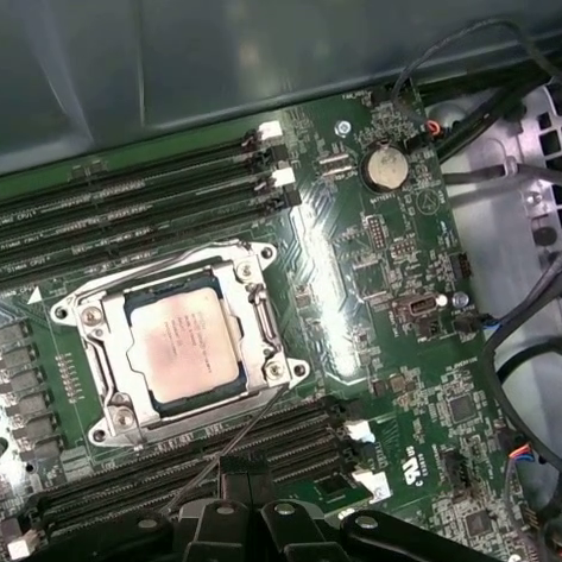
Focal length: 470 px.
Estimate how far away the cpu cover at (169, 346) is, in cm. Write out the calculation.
Real size ≈ 8.3 cm
Edge pixels: (92, 370), (274, 315)
Size in the image = √((274 − 92)² + (370 − 315)²) = 190 px
Distance = focal length × real size ÷ size in the image = 470 × 8.3 ÷ 190 = 20.5 cm
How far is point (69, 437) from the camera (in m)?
0.20
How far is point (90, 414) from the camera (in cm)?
20.5
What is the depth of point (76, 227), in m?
0.20
